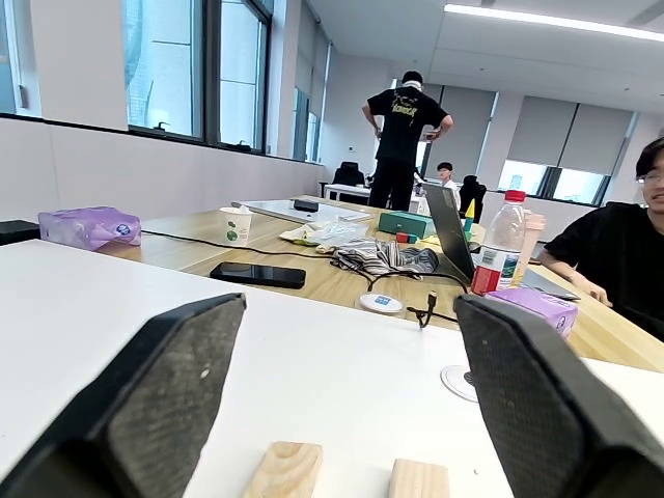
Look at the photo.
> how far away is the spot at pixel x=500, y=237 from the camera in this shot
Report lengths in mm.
555 mm
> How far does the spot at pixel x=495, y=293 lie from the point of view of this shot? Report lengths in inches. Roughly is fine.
20 in
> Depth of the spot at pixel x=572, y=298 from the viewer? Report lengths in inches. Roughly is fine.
28 in
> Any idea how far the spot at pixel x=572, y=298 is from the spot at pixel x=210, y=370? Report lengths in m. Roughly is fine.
0.84 m
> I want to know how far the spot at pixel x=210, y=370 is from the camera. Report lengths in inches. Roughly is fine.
3 in
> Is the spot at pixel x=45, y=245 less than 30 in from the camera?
Yep
